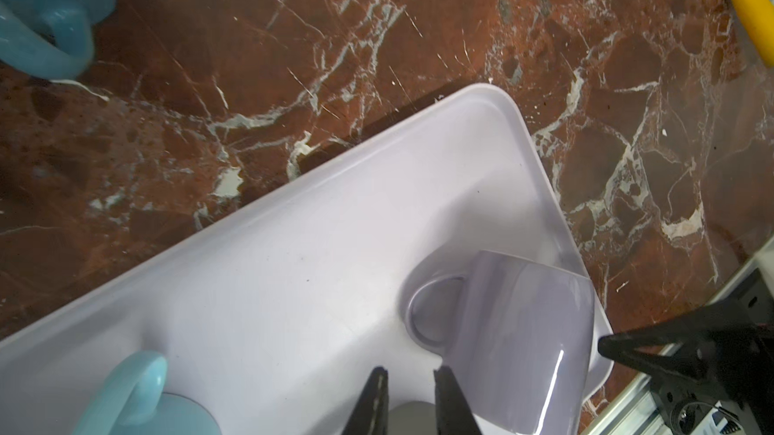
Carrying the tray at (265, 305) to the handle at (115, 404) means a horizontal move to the left in the frame.
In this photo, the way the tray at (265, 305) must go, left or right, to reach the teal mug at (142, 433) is left.
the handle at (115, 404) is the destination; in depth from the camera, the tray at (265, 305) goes closer
